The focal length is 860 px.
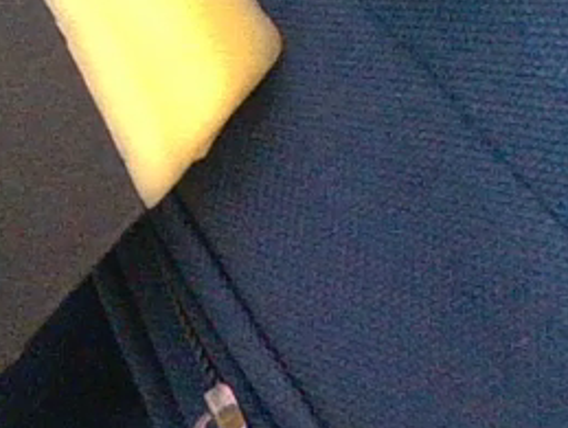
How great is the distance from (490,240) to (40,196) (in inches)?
1.79

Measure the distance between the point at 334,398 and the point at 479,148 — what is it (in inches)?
1.22

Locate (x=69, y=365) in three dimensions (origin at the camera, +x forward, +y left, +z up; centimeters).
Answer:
(12.0, 3.1, -2.2)

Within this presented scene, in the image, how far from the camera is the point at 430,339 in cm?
9.1

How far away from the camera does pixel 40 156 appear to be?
8.0 centimetres

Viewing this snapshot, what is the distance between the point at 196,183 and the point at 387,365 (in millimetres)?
33

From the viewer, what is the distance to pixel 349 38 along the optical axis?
0.101m

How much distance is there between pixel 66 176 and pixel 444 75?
4.2 cm

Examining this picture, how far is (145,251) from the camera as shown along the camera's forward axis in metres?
0.106

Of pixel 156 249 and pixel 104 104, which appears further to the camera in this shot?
pixel 156 249

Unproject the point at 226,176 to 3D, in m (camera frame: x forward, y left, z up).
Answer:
(0.105, 0.007, 0.005)

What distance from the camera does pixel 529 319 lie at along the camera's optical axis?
0.087 meters

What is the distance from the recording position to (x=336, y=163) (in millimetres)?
99

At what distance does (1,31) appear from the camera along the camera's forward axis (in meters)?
0.080

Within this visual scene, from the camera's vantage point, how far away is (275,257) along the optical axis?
10.0 cm

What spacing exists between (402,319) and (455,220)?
1.2cm

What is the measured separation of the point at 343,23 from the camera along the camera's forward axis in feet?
0.335

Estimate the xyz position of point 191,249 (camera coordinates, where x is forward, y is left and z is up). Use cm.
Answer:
(10.3, 1.1, -0.4)

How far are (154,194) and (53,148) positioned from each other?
0.011 meters
